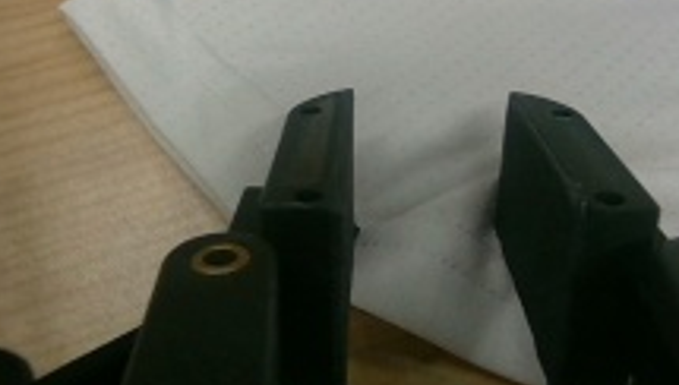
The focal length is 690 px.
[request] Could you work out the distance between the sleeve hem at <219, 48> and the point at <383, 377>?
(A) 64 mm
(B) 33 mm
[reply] (A) 64 mm
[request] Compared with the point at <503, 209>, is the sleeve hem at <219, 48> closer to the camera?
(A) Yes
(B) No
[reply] (B) No
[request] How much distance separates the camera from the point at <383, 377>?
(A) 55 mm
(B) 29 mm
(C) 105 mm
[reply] (C) 105 mm
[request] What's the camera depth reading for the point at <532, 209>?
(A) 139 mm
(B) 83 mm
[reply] (B) 83 mm
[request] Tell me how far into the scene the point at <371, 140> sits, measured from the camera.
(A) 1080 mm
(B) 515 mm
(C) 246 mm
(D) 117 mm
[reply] (D) 117 mm
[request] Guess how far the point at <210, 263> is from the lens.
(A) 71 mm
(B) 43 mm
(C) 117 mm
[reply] (A) 71 mm
